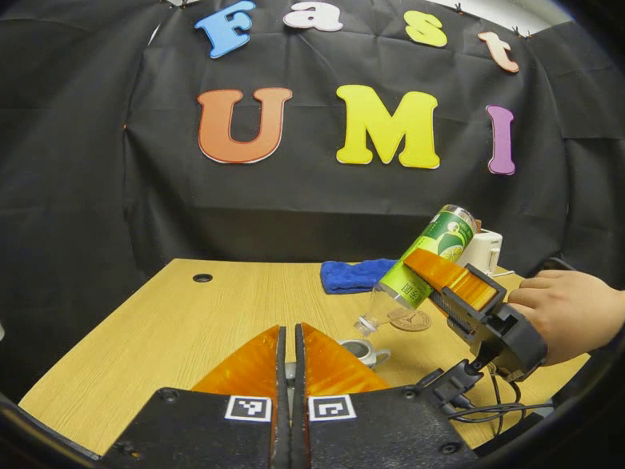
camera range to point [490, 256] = 56 cm
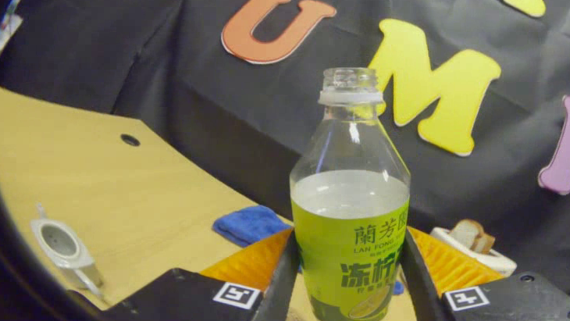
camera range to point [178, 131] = 76 cm
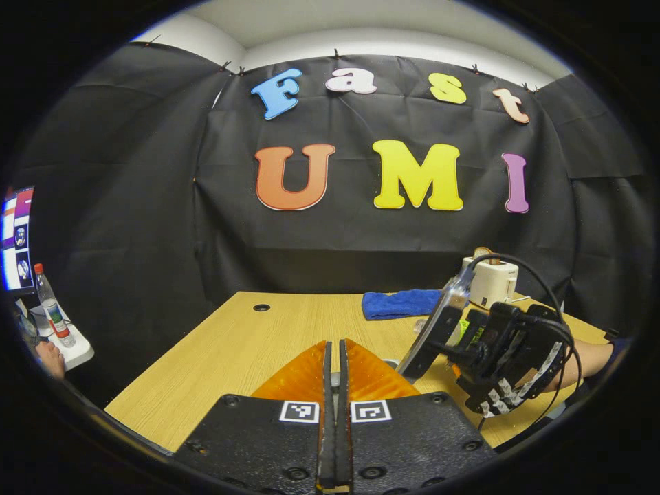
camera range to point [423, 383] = 28 cm
